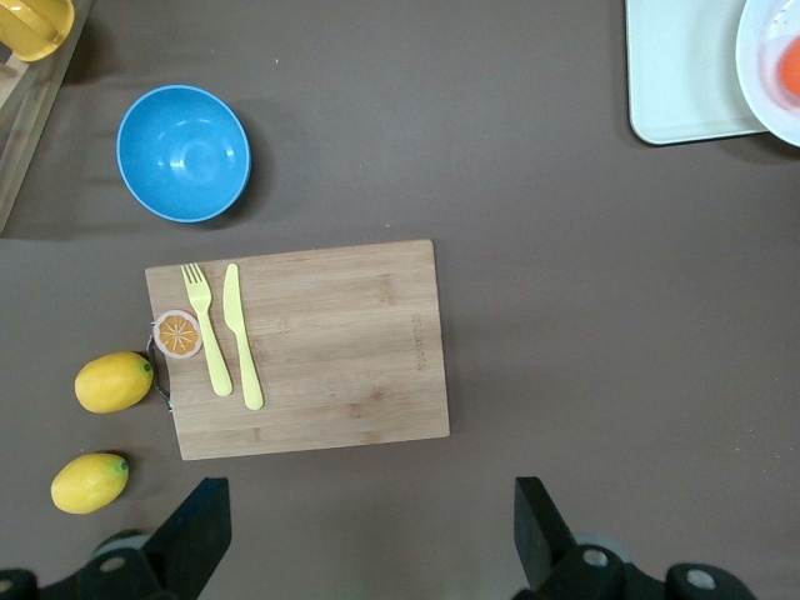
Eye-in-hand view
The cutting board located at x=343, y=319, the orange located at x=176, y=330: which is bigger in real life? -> cutting board
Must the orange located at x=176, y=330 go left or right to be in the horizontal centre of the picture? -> right
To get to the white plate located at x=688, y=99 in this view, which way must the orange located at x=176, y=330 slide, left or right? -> right
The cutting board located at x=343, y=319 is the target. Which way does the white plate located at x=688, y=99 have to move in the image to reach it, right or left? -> left
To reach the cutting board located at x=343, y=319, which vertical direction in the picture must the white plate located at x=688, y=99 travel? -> down
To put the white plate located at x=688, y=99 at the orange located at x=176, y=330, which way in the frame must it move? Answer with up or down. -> down
